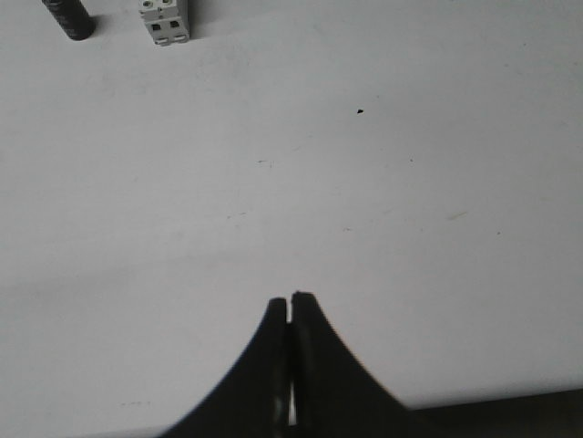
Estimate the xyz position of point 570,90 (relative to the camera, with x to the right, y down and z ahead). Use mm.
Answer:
(236, -98, 379)

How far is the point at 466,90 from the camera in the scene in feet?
1.275

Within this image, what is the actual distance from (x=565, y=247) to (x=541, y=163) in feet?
0.228

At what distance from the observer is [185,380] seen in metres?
0.311

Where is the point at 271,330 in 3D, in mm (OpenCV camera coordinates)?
(-3, 25, 93)

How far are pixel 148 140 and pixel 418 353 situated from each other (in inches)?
11.02

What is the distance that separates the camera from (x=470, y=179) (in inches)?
13.92

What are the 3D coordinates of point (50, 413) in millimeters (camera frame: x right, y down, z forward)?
(-163, 141, 311)

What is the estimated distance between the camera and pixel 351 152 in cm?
37.4

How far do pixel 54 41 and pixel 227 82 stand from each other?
0.633 ft

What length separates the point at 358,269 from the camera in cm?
33.2

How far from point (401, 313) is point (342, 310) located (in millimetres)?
41

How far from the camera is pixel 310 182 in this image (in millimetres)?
366

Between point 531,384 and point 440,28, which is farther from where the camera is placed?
point 440,28

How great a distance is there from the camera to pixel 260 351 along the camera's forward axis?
0.085 m

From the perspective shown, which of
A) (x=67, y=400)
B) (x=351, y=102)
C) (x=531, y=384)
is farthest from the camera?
(x=351, y=102)

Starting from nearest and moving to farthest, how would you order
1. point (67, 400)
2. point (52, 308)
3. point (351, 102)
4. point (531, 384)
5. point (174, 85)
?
1. point (531, 384)
2. point (67, 400)
3. point (52, 308)
4. point (351, 102)
5. point (174, 85)

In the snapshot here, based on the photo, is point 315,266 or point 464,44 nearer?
point 315,266

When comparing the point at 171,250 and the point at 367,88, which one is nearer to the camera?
the point at 171,250

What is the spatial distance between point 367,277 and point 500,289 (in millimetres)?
91

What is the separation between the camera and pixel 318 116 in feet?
1.288

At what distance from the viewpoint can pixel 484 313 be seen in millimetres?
311

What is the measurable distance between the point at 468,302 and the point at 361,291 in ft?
0.242
